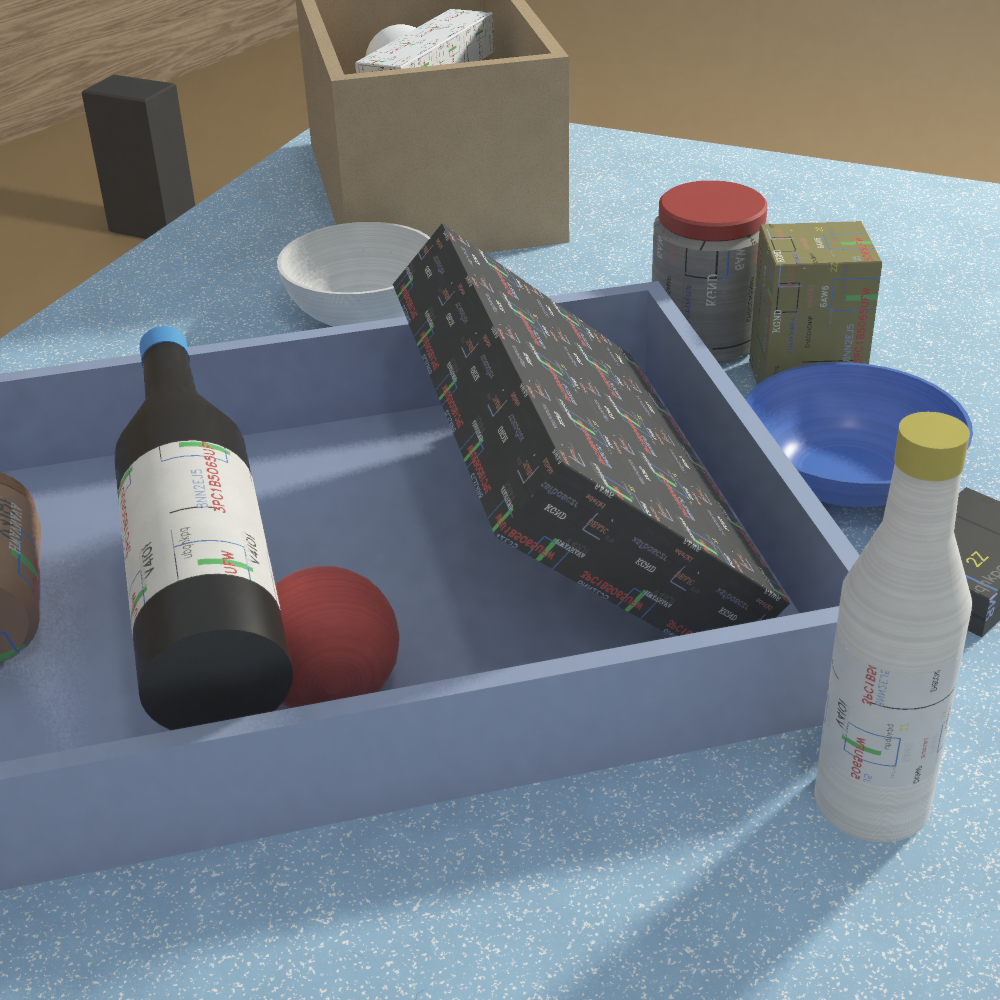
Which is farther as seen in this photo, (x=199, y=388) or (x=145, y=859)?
(x=199, y=388)

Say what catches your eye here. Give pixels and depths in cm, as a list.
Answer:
- bowl (349, 269): 126.5 cm

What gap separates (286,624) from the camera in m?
0.792

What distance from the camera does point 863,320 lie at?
105.9 cm

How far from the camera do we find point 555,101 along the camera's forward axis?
4.124 feet

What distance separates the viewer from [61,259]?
10.556 feet

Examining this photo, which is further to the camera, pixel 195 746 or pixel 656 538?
pixel 656 538

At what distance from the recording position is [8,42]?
3.683 metres

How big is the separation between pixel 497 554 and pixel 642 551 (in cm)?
17.9

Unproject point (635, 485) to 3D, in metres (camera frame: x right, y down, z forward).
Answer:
(0.074, -0.008, 0.812)

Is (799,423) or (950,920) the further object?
(799,423)

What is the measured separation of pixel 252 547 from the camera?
0.776 metres

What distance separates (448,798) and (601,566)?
0.148 meters

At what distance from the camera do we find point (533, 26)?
1.304 metres

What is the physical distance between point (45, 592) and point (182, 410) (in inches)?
7.14

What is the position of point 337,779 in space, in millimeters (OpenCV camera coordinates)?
(-83, 144, 759)

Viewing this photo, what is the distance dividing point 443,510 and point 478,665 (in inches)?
6.26

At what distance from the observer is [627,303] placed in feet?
3.601
